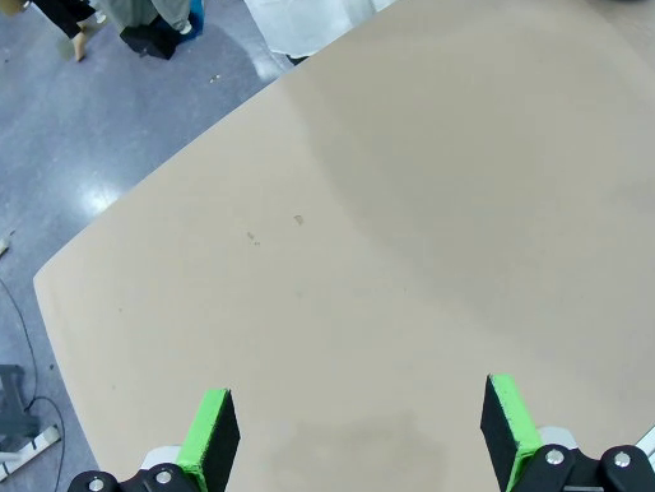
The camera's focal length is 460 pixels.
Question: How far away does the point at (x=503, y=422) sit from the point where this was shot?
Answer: 10.6 centimeters.

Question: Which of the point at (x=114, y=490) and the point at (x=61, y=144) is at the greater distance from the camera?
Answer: The point at (x=61, y=144).

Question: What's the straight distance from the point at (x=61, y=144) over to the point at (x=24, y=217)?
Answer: 38.6 centimeters.

